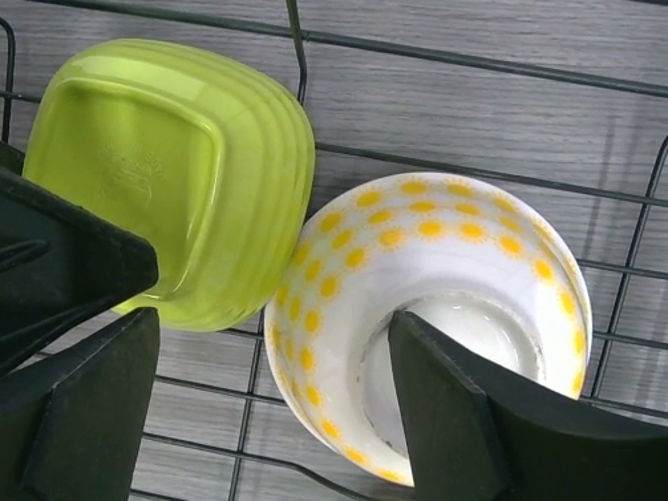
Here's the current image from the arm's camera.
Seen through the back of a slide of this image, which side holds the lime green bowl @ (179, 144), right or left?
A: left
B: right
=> B
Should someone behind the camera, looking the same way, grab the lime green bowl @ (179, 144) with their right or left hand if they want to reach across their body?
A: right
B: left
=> A
